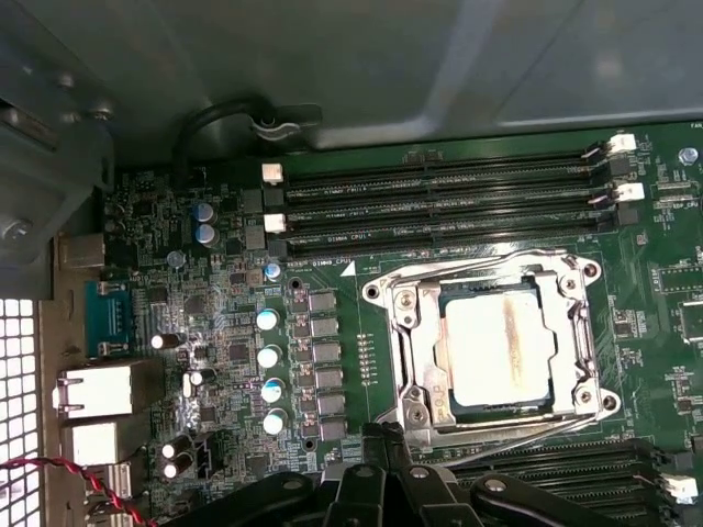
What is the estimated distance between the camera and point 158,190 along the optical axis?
0.620ft

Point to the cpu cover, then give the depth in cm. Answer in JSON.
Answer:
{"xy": [426, 292], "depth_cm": 17.9}

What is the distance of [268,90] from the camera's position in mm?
145

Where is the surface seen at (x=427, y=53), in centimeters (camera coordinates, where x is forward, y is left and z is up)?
(13.3, -2.4, 6.6)

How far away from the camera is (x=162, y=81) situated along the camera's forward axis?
131 mm

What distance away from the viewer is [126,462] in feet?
0.534

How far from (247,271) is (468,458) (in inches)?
4.72

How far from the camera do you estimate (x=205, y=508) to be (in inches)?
3.55

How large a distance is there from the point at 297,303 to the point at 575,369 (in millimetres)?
118

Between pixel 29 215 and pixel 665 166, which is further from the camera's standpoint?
pixel 665 166

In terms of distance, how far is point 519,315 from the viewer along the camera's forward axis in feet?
0.581

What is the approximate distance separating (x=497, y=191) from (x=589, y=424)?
0.345 ft

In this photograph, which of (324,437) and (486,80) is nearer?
(486,80)

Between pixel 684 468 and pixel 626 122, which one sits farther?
pixel 626 122

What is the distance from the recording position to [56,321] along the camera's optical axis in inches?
6.09

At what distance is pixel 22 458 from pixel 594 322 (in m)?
0.217

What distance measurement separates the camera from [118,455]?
15.3 cm

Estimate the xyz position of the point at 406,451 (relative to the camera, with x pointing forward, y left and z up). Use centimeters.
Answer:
(12.8, -1.7, -5.4)
